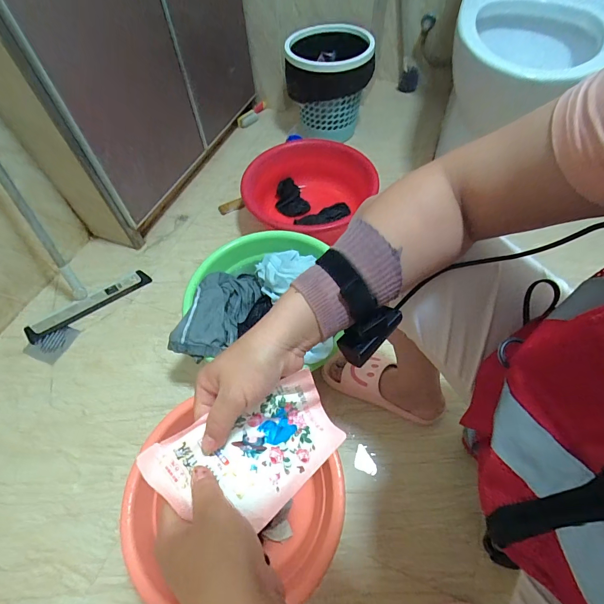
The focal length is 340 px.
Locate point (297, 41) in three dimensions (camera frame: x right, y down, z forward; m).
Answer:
(-0.012, -0.777, 1.020)

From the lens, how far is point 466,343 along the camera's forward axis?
407 mm

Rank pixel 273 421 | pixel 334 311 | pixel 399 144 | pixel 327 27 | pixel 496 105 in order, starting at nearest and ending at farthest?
pixel 334 311
pixel 273 421
pixel 496 105
pixel 327 27
pixel 399 144

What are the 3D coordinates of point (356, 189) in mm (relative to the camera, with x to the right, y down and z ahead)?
(160, -330, 997)

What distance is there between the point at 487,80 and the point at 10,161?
1.149 metres

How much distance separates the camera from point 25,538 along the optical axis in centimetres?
61.5

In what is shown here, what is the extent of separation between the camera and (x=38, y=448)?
0.699m

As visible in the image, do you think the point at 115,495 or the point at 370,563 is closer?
the point at 370,563

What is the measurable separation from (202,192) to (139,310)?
16.83 inches

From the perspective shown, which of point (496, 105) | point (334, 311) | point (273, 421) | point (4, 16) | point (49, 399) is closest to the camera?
point (334, 311)

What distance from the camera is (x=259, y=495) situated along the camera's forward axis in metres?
0.292

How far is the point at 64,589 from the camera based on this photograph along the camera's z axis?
1.879ft

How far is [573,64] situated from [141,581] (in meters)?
1.219

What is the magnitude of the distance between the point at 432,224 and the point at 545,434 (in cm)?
19.1

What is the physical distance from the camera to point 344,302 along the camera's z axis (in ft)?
0.986

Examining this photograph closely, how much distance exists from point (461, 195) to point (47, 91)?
2.458 ft

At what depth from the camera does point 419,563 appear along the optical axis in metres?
0.579

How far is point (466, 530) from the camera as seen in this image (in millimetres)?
587

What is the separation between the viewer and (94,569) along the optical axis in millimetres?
586

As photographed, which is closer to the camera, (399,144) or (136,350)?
(136,350)

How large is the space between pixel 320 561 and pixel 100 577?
0.390 m

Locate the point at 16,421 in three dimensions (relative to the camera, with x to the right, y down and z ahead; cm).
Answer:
(-61.1, 25.6, 73.0)
